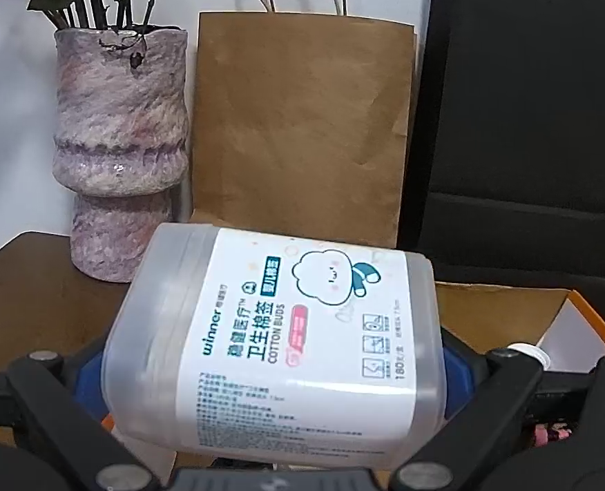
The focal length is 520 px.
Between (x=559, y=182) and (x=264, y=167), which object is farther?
(x=264, y=167)

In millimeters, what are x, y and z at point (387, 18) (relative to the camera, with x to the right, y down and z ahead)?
(88, -226, 480)

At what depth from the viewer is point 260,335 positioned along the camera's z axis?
0.395ft

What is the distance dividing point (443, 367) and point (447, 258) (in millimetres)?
345

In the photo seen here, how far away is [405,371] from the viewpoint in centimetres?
11.7

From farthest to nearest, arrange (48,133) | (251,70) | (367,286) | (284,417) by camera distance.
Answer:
(48,133), (251,70), (367,286), (284,417)

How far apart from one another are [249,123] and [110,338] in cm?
38.3

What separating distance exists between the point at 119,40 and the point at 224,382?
35.6 centimetres

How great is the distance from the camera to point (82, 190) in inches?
16.95

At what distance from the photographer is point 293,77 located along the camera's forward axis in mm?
453

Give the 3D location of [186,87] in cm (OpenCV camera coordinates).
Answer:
(-11.7, -15.9, 49.5)

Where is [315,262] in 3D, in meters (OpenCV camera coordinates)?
(0.003, 0.005, 0.140)

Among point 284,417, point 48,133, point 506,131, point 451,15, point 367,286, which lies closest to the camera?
point 284,417

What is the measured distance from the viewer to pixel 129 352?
114 mm

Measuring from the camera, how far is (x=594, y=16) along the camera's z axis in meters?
0.366

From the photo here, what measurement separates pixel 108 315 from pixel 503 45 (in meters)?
0.414

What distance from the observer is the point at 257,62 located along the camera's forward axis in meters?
0.457

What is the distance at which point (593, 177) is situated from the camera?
1.365 feet

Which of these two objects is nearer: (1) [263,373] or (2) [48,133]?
(1) [263,373]

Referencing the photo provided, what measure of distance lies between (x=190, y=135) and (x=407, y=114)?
0.215m

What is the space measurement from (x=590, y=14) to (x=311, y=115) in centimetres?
27.5

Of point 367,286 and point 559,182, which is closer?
point 367,286

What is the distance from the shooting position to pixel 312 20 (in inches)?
17.15
